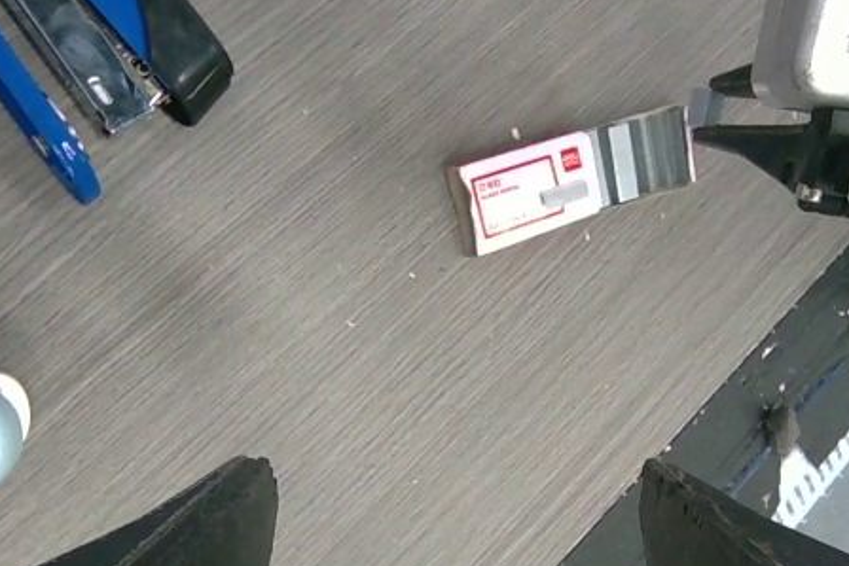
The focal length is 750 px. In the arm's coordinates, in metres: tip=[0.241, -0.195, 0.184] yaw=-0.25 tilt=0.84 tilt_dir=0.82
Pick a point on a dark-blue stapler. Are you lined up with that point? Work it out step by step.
Dark-blue stapler: pixel (110, 23)
Going straight down, the gripper lands at: (259, 365)
Error right in the image: about -0.048 m
Error up in the image: about 0.115 m
Image right, in the arm's axes = (cos(yaw), sin(yaw)) = (cos(-0.25), sin(-0.25)) = (0.969, -0.247)
Image up, in the arm's axes = (-sin(yaw), cos(yaw)) = (0.247, 0.969)
Move = error right * image right + error up * image up = -0.048 * (0.969, -0.247) + 0.115 * (0.247, 0.969) = (-0.018, 0.123) m
New position = tip + move = (0.241, -0.195) + (-0.018, 0.123) = (0.223, -0.072) m
Length of the move = sqrt((-0.018)^2 + 0.123^2) = 0.124 m
Lined up (within 0.02 m)? 0.124 >= 0.02, so no
